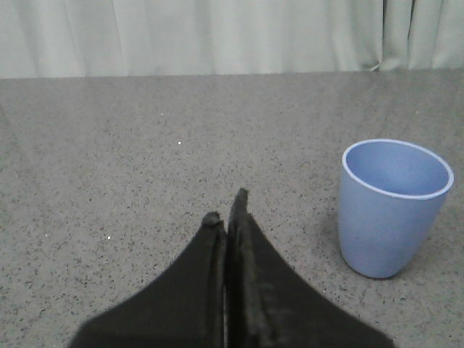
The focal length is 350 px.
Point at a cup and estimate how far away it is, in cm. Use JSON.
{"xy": [395, 184], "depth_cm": 31.8}
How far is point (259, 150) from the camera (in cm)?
49.3
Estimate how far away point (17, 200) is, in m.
0.416
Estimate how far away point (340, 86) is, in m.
0.675
